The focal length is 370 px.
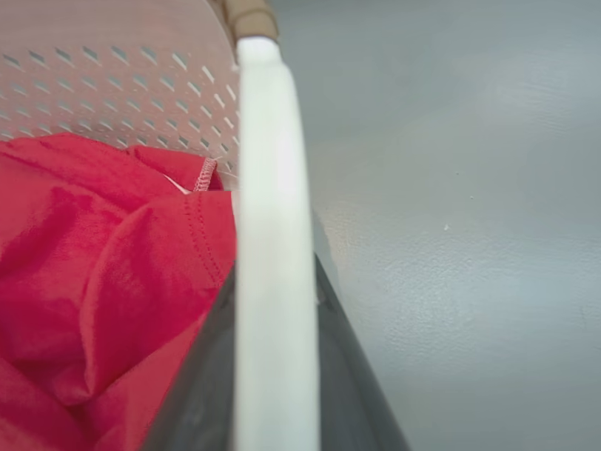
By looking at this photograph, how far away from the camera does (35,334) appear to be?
0.148m

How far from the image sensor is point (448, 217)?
0.203 meters

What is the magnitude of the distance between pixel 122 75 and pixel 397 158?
146 millimetres

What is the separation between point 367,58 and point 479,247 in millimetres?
131

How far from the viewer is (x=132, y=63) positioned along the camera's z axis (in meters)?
0.154

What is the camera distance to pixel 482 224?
0.657ft

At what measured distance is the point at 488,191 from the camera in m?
0.204

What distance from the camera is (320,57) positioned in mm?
230

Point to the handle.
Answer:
[268,175]

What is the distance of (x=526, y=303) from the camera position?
0.187m

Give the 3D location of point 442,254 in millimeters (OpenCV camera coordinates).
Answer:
(76, 15, 196)

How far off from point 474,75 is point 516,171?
0.063 metres

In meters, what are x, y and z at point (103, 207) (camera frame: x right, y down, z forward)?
(-0.089, -0.008, 0.162)

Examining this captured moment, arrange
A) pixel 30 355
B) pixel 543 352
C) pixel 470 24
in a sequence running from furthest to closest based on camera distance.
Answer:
1. pixel 470 24
2. pixel 543 352
3. pixel 30 355

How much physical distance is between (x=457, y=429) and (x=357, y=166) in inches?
5.65

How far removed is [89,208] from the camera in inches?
6.47

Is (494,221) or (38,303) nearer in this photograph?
(38,303)

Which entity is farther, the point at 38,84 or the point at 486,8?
the point at 486,8
